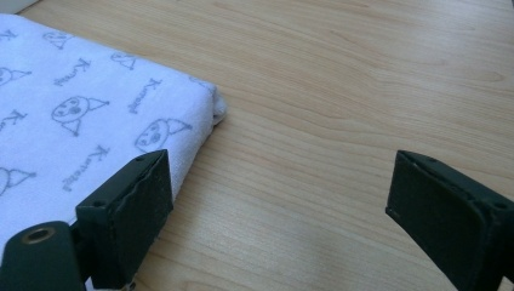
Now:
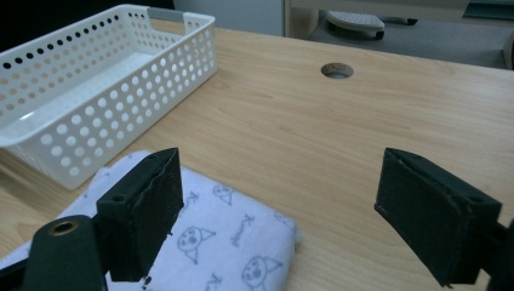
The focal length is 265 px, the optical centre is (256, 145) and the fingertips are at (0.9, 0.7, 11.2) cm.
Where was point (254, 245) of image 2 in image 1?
[157, 108]
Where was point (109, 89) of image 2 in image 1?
out of view
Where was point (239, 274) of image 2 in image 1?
[132, 141]
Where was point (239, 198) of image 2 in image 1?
[145, 63]
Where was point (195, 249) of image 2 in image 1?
[78, 120]
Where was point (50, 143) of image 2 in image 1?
out of view
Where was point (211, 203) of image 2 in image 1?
[106, 69]
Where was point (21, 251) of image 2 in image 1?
out of view
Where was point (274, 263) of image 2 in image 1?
[179, 124]
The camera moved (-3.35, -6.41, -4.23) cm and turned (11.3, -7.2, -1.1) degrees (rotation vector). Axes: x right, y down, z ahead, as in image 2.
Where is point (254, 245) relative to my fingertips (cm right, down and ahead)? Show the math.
Same point in image 1: (157, 108)
Lens distortion: small
Corrected for the turn = (157, 108) rotated by (-11.3, 7.2, 1.1) degrees = (194, 159)
Shift in y = 159 - 245 = -86 px
Pixels from centre = 159 - 145 = 14 px
Depth = (focal length * move down - pixels from centre * move ahead) / shift = (265 * (-6.41) - 14 * (-4.23)) / (-86) = (-1698.65 - (-59.22)) / (-86) = -1639.43 / (-86) = 19.1 cm
Right of the camera = (x - centre x) * depth / focal length = (254 - 256) * 19.1 / 265 = -0.1 cm
Down from the camera = (y - centre y) * depth / focal length = (245 - 145) * 19.1 / 265 = 7.2 cm
From the fingertips = (right, down, depth) - fingertips = (-0.1, 7.2, 19.1) - (0.9, 0.7, 11.2) = (-1.0, 6.5, 7.9) cm
Between the fingers? no
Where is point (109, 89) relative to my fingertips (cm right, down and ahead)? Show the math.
Same point in image 1: out of view, so can't triangulate
Depth by eye ~ 26.5 cm
Right of the camera = (x - centre x) * depth / focal length = (109 - 256) * 26.5 / 265 = -14.7 cm
Down from the camera = (y - centre y) * depth / focal length = (89 - 145) * 26.5 / 265 = -5.6 cm
From the fingertips = (right, down, depth) - fingertips = (-14.7, -5.6, 26.5) - (0.9, 0.7, 11.2) = (-15.6, -6.3, 15.3) cm
Between the fingers? no
